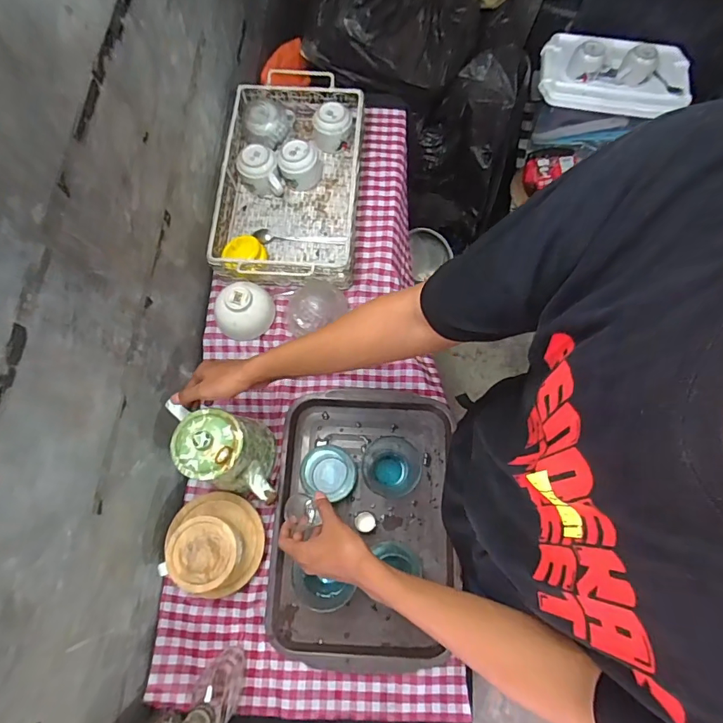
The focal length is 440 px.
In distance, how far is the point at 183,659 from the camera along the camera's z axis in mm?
693

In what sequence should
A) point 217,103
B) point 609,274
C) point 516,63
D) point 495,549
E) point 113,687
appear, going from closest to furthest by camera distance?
point 609,274
point 495,549
point 113,687
point 217,103
point 516,63

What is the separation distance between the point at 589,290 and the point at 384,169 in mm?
773

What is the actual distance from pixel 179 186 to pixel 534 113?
4.012ft

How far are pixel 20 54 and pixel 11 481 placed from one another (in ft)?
1.26

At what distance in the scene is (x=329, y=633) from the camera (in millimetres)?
706

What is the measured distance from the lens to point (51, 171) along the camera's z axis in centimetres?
43.8

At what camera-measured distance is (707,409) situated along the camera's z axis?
7.59 inches

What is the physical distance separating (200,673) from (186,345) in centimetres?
51.8

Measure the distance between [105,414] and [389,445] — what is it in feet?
1.43

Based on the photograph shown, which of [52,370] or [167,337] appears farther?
[167,337]

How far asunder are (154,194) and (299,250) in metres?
0.30

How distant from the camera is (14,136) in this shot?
1.287ft

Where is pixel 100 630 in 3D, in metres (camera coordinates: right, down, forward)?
(-0.332, 0.342, 0.563)

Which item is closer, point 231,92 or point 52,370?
point 52,370

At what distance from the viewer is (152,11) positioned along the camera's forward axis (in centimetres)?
60.1

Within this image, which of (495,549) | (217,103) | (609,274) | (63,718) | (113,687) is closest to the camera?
(609,274)

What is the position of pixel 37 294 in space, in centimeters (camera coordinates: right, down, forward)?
(-31.0, -6.4, 42.4)

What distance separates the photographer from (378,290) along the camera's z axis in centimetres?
86.0

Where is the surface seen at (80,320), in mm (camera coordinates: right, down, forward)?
(-309, -45, 487)

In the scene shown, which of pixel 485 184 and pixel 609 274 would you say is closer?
pixel 609 274

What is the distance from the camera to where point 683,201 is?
22.4 centimetres

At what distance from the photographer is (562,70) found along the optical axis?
1.24 metres
